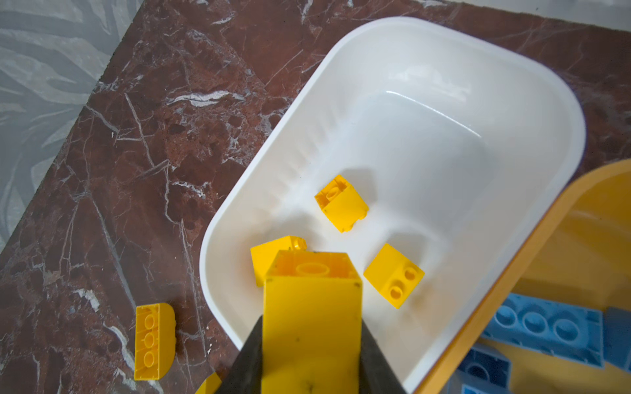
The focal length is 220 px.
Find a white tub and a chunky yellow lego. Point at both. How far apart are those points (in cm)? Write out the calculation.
White tub: at (444, 44), depth ≈ 15.3 cm
Chunky yellow lego: at (312, 307), depth ≈ 7.1 cm
Offset in the image plane ≈ 16.1 cm
Depth offset = 15.3 − 7.1 = 8.2 cm
Straight-line distance = √(offset in the image plane² + depth offset²) = √(16.1² + 8.2²) = 18.1 cm
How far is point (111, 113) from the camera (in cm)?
34.1
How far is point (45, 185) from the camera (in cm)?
35.7
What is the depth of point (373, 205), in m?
0.202
